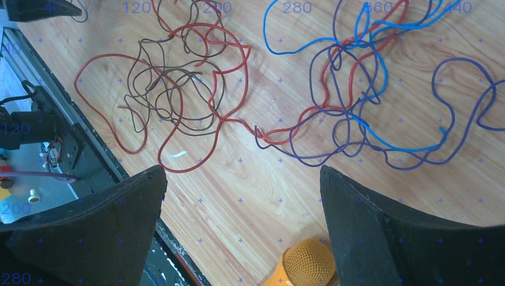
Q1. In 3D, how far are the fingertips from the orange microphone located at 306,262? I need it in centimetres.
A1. 13.6 cm

